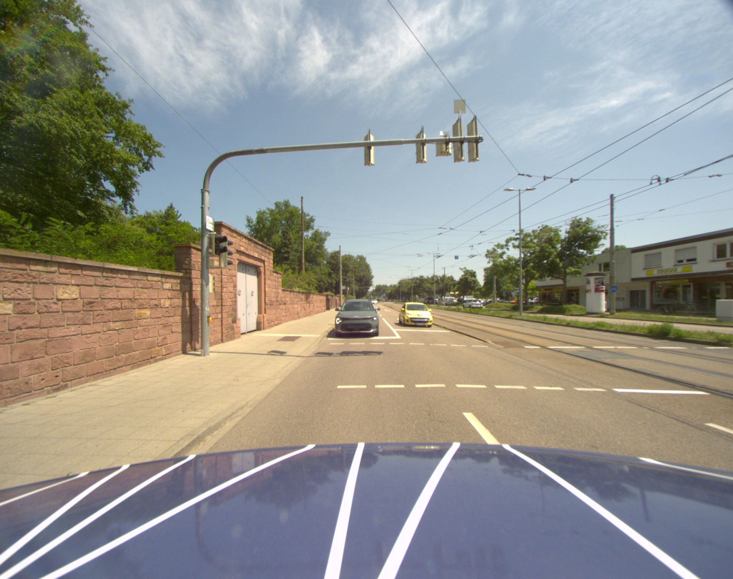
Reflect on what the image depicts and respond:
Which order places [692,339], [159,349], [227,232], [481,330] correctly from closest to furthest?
1. [159,349]
2. [227,232]
3. [692,339]
4. [481,330]

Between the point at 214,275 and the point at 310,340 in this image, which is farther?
the point at 310,340

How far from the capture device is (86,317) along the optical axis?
476cm

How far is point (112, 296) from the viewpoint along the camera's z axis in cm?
527

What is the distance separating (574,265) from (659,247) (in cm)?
678

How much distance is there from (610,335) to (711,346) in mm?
3411

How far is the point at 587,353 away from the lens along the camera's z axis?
8.71m

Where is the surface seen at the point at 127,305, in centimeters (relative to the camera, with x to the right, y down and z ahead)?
(-484, 33, 558)

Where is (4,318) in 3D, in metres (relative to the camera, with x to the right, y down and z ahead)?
(-4.86, 0.39, 3.66)

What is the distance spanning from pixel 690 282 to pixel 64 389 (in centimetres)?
4236

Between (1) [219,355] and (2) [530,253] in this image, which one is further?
(2) [530,253]

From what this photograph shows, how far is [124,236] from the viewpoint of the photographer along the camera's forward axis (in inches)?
264

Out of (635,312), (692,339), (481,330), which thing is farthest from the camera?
(635,312)

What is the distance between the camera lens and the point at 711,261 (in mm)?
24099

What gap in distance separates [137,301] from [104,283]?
31.0 inches

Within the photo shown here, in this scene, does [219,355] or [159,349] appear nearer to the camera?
[159,349]

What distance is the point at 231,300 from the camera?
9.60m

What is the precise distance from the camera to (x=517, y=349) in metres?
9.43

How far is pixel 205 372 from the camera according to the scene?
6.16 m

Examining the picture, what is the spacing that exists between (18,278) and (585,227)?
39.9 meters

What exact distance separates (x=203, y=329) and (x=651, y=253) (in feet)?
131

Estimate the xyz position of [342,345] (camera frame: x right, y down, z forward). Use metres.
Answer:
(-0.90, 2.06, 10.21)

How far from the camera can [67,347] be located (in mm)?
4434
